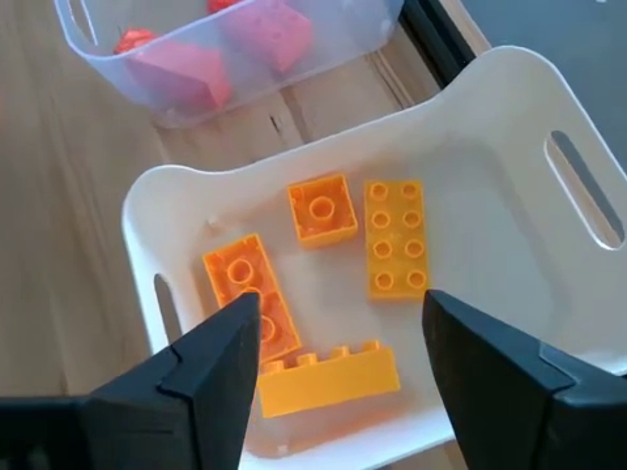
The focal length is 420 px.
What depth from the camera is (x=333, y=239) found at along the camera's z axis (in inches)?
9.23

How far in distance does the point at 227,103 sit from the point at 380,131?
0.113m

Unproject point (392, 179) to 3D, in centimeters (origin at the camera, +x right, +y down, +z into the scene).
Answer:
(4.6, -3.2, 24.9)

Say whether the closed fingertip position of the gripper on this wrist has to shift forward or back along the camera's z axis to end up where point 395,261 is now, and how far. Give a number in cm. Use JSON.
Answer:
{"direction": "forward", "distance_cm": 11.2}

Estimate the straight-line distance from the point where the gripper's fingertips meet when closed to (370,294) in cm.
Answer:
11.3

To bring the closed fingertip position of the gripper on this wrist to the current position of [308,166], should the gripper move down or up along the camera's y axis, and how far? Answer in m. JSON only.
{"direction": "up", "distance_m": 0.055}

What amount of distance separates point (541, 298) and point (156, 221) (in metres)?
0.204

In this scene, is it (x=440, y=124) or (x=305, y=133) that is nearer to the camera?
(x=440, y=124)

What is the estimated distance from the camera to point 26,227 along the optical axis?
267 mm

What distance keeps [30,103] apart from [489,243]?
0.322 meters

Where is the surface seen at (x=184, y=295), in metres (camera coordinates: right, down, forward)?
(-0.067, 0.032, 0.221)

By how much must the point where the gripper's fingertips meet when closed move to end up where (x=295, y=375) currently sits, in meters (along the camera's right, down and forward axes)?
(-0.017, 0.048, 0.091)

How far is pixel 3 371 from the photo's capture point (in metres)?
0.241

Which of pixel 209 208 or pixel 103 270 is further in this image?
pixel 103 270

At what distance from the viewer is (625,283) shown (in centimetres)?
18.8

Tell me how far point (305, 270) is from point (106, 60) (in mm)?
147

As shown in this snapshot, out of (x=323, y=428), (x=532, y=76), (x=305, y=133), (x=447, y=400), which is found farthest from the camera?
(x=305, y=133)

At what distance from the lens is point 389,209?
0.230 m

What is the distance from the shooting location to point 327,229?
232mm

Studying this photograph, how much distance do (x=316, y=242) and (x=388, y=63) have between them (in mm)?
143

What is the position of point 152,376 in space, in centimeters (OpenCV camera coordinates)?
(-2.4, 2.1, 6.3)

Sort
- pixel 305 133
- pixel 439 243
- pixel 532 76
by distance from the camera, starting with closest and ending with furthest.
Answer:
pixel 532 76 → pixel 439 243 → pixel 305 133

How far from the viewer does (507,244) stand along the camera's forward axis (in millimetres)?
246

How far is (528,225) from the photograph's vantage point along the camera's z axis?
249 millimetres

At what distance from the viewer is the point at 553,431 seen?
0.058 m

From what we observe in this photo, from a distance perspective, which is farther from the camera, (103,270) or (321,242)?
(103,270)

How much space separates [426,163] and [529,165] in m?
0.059
